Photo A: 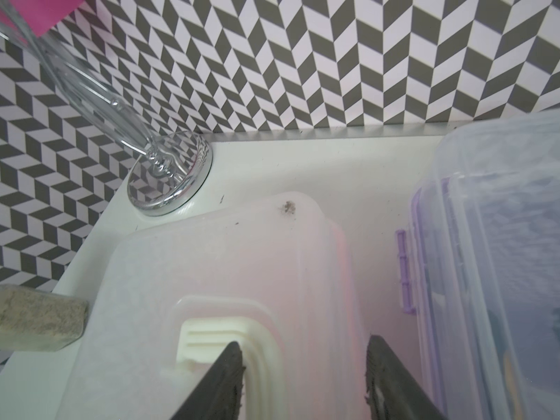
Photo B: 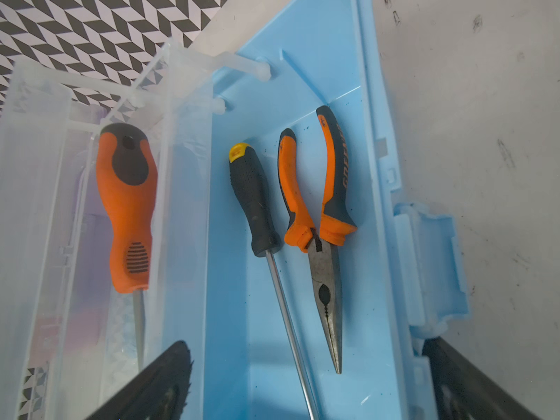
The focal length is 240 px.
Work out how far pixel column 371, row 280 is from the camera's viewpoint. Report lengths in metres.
0.147 m.
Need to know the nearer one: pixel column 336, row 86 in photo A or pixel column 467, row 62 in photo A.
Pixel column 467, row 62 in photo A.
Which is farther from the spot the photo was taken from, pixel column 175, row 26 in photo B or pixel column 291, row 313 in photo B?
Pixel column 175, row 26 in photo B.
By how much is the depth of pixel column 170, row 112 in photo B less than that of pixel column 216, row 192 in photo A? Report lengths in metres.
0.211 m.
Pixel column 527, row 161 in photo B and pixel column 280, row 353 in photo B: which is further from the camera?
Pixel column 280, row 353 in photo B.
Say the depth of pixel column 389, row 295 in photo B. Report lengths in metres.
0.084 m.
